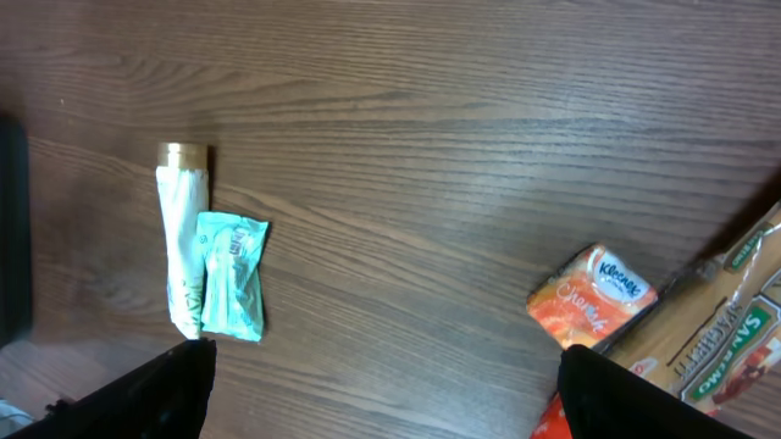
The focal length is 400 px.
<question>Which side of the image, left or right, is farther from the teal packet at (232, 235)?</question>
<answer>right</answer>
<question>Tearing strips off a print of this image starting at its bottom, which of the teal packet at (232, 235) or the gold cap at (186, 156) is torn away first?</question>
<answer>the teal packet</answer>
